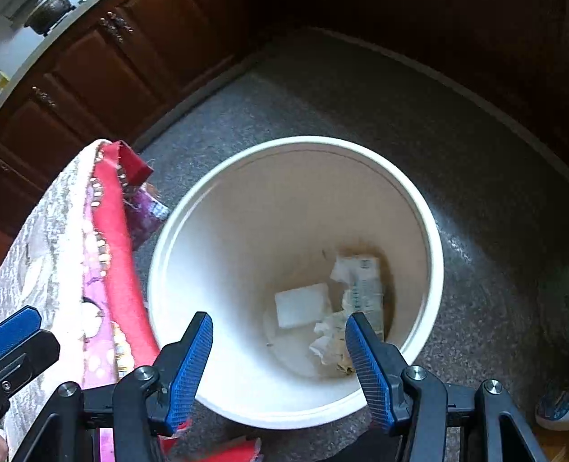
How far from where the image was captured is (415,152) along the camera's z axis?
74.6 cm

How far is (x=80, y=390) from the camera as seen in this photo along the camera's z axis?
0.191 ft

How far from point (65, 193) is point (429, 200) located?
0.765 m

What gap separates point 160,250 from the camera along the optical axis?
0.874 ft

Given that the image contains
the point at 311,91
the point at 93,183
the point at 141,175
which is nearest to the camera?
the point at 93,183

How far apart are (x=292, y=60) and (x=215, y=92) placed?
41.5 cm

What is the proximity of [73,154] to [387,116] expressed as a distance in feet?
4.407

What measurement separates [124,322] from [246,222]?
19.8 centimetres

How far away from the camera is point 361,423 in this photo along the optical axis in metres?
0.488

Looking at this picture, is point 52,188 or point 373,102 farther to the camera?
point 373,102

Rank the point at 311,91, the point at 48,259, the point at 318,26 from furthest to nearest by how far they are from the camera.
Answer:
1. the point at 318,26
2. the point at 311,91
3. the point at 48,259

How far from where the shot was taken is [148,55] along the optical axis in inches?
36.38

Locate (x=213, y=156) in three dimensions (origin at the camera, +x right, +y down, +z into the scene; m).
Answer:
(-0.272, -0.289, 1.024)

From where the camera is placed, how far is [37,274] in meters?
0.216

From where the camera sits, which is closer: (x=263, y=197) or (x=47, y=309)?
(x=47, y=309)

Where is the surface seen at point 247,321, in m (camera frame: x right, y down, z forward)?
(-0.055, 0.133, 0.395)

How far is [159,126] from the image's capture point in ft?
3.969

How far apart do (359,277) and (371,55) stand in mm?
1102

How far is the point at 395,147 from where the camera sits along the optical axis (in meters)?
0.778

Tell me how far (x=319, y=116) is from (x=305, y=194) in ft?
2.372

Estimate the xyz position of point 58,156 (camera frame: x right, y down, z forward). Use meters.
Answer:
(-1.047, -0.372, 0.956)

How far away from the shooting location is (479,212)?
0.601 m
